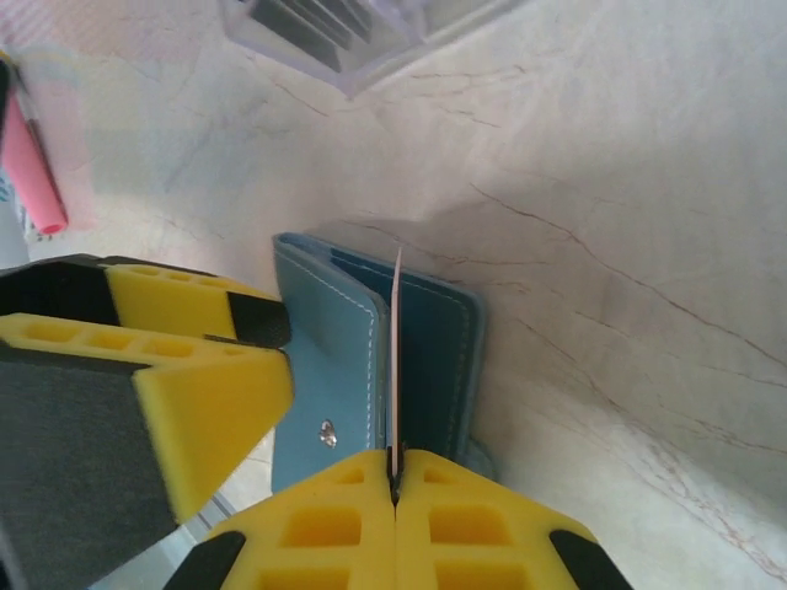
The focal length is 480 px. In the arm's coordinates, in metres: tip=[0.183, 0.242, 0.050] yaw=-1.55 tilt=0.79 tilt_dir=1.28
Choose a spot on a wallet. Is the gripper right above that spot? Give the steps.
Wallet: pixel (424, 357)
Where the gripper would land: (509, 407)
Gap right in the image ≈ -0.024 m
Gap up in the image ≈ 0.008 m
Image right, in the arm's axes = (cos(yaw), sin(yaw)) = (cos(-1.55), sin(-1.55)) = (0.021, -1.000)
Image up, in the arm's axes = (-sin(yaw), cos(yaw)) = (1.000, 0.021)
Move = gap right × image right + gap up × image up = -0.024 × (0.021, -1.000) + 0.008 × (1.000, 0.021) = (0.007, 0.024) m
Goal = tip + move = (0.183, 0.242) + (0.007, 0.024) = (0.190, 0.266) m
Distance to move = √(0.007² + 0.024²) = 0.025 m
Lined up (within 0.02 m)? 0.025 ≥ 0.02, so no
